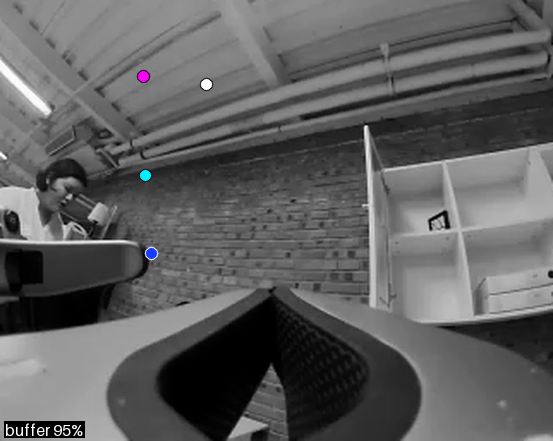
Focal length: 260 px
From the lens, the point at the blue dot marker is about 2.04 m away.
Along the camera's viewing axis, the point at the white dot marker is 1.94 m out.
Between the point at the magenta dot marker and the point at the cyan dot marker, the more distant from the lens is the point at the cyan dot marker.
